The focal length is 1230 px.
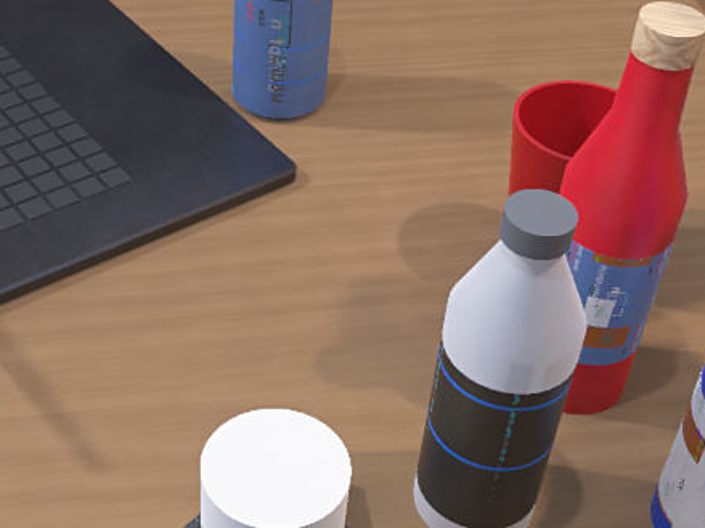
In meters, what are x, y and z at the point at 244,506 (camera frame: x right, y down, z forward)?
(-0.021, 0.047, 0.236)

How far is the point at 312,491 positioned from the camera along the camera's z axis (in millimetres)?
240

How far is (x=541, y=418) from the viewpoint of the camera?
54.9 centimetres

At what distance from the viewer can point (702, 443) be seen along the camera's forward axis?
57.0 cm

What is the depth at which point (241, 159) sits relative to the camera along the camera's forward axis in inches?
31.64

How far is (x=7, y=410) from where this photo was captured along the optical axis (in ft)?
2.121

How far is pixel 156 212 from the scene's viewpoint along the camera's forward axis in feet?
2.484

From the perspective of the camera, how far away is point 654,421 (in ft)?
2.232

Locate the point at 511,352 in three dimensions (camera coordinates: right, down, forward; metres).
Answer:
(0.066, 0.037, 0.519)

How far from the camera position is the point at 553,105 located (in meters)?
0.740
